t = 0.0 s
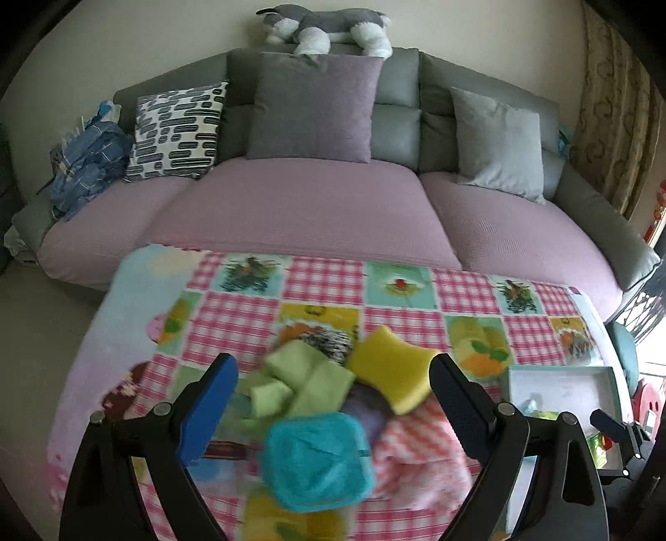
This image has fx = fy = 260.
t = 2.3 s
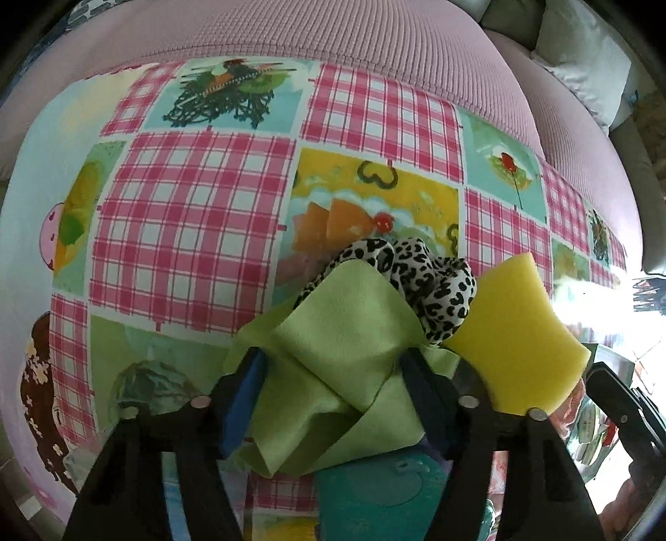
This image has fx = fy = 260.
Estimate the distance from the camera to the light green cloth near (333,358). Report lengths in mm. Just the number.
104
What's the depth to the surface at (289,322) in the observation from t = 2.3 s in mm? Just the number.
103
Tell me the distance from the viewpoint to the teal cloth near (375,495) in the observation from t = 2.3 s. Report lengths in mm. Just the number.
89
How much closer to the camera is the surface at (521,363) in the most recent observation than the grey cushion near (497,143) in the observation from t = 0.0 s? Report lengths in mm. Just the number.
524
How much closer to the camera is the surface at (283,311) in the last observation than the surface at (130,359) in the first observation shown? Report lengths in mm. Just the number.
150
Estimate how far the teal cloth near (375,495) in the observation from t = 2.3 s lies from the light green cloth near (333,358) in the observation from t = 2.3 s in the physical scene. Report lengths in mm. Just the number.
73
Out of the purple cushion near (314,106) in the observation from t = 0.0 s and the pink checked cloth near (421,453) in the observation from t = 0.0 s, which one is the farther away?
purple cushion
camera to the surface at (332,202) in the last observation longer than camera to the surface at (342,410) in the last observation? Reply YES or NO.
YES
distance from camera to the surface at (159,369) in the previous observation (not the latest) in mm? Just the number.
276
